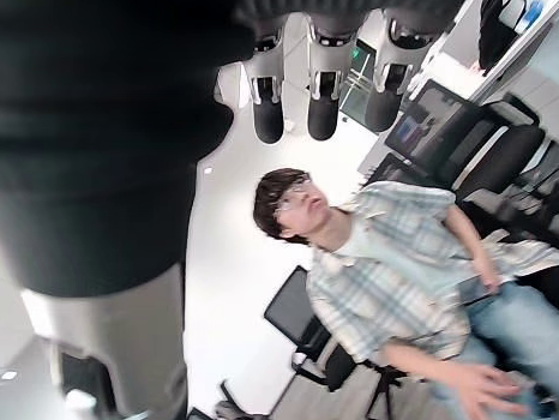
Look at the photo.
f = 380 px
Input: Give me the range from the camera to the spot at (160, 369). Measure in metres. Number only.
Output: 0.097
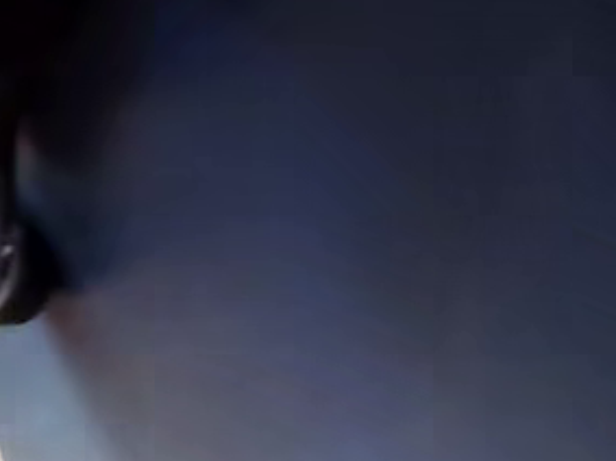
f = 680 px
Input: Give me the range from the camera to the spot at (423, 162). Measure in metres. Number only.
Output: 0.060
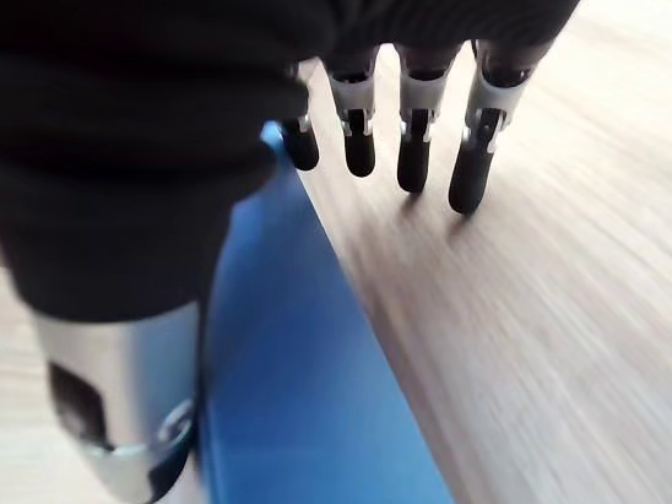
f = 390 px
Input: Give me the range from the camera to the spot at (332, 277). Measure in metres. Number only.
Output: 0.108
